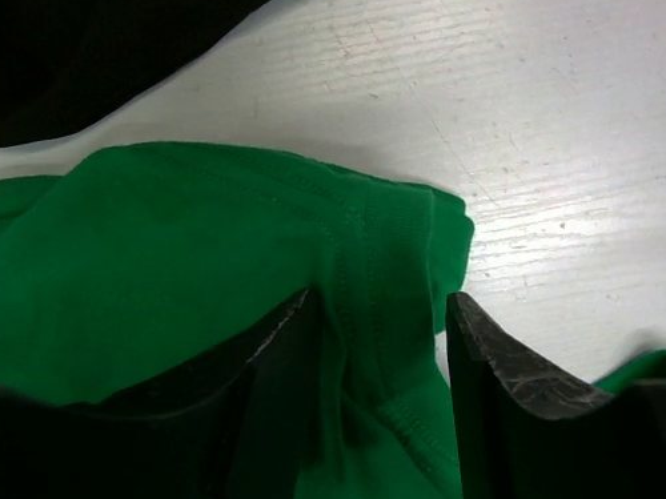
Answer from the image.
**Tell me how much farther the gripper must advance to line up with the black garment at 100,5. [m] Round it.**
roughly 0.07 metres

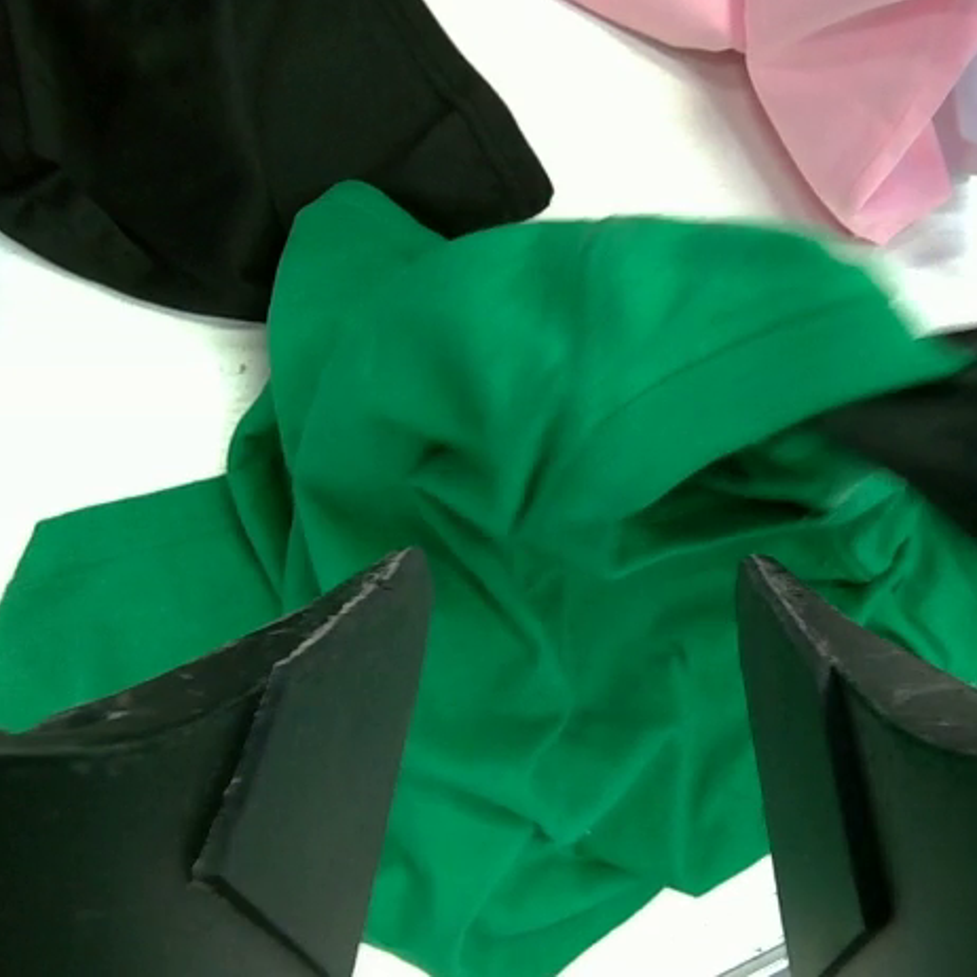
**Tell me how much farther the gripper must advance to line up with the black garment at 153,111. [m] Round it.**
roughly 0.19 metres

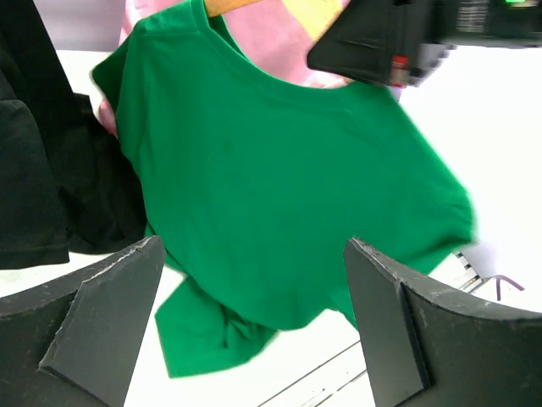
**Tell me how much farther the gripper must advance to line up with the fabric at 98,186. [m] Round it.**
roughly 0.26 metres

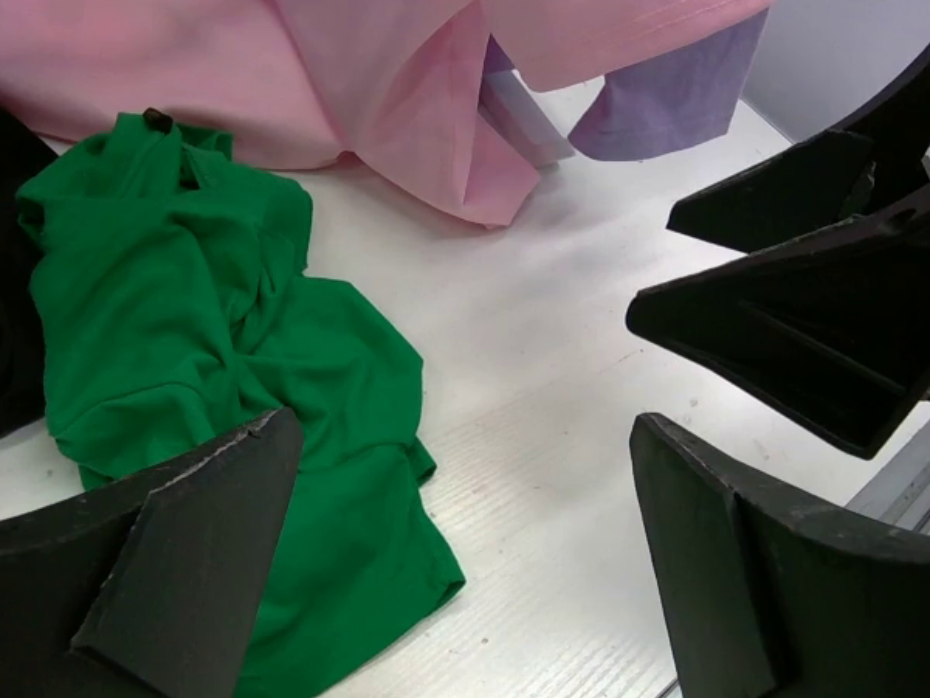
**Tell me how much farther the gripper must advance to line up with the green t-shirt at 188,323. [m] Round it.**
roughly 0.10 metres

